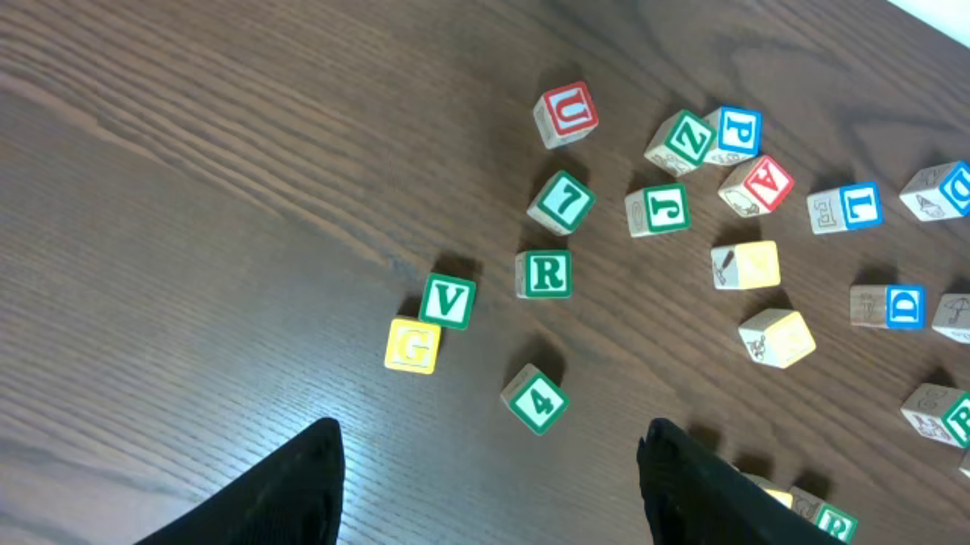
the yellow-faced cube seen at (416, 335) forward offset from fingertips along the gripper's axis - 18.2 cm
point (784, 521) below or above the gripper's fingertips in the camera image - Below
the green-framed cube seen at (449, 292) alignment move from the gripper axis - Left by 2.4 cm / down by 7.2 cm
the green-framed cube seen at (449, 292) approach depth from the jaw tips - 19.6 cm
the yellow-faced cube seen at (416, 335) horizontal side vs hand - Left
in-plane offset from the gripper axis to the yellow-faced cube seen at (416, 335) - Left by 4.3 cm / down by 9.4 cm
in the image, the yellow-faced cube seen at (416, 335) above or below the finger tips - Above
